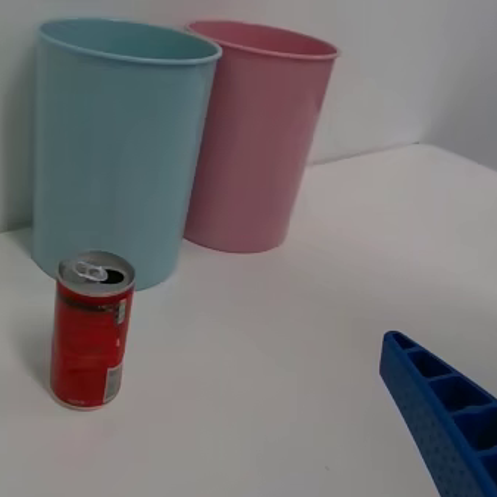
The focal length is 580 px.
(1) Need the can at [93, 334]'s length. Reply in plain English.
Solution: About 110 mm, I think.
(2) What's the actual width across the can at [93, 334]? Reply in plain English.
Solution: About 48 mm across.
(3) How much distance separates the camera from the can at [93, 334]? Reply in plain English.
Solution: Depth: 377 mm.
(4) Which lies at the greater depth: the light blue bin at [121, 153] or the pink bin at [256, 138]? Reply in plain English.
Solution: I'd go with the pink bin.
